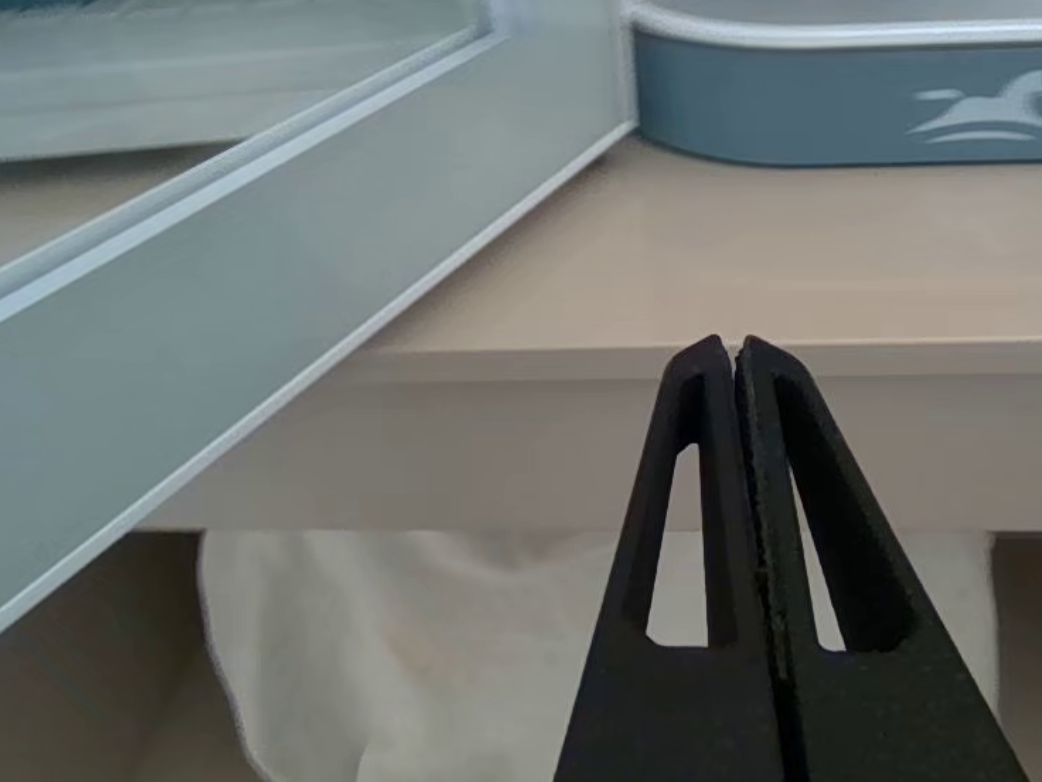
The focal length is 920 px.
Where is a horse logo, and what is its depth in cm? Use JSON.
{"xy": [981, 104], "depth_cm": 37.7}
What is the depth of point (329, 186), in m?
0.253
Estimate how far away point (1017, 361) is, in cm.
30.6
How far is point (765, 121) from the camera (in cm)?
39.1
